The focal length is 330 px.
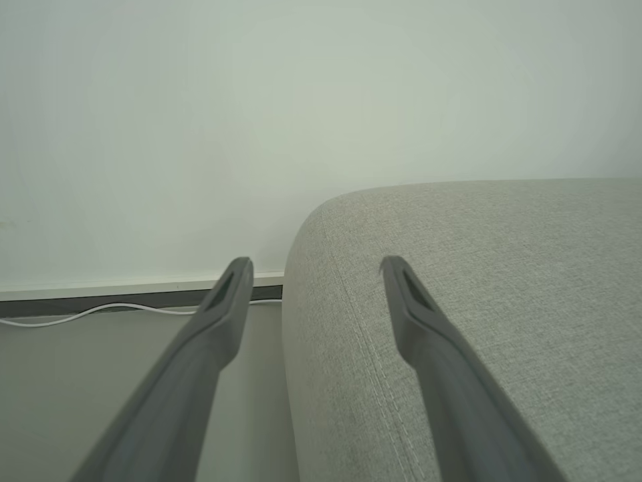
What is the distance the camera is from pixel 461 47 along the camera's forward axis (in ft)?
1.42

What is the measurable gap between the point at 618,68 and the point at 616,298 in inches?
18.89

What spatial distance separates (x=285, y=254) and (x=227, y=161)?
192 millimetres

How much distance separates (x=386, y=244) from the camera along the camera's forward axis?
0.27 m

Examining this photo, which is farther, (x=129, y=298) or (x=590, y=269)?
(x=129, y=298)

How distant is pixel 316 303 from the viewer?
0.873ft

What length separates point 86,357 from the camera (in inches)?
19.38

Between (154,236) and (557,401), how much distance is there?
0.53 meters

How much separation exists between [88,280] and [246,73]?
1.413ft

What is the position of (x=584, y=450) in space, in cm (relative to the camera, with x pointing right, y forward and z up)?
(11.1, 13.9, -8.8)

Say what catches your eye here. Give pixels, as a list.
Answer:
- white cable (81, 314)

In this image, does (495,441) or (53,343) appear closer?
(495,441)

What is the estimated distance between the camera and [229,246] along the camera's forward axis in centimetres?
55.2

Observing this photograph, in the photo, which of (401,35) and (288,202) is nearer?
(401,35)

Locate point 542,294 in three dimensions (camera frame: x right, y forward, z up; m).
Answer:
(0.138, 0.210, -0.033)

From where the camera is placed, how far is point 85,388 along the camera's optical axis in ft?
1.49

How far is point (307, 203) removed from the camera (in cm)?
53.2

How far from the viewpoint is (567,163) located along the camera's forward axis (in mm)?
576
